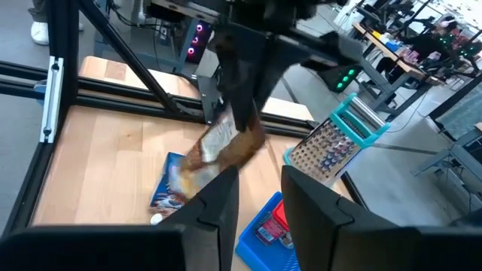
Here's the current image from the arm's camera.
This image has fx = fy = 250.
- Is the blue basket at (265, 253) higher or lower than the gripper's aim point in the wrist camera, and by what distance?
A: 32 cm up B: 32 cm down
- B: 32 cm down
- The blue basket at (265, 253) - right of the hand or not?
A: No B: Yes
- B: Yes
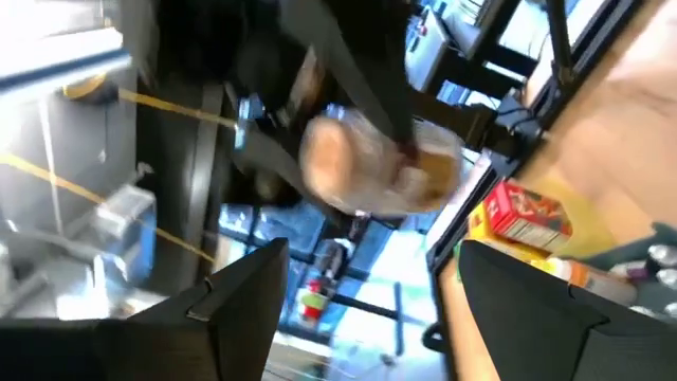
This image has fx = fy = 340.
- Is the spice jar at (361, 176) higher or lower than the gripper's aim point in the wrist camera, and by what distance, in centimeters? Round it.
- 2 cm up
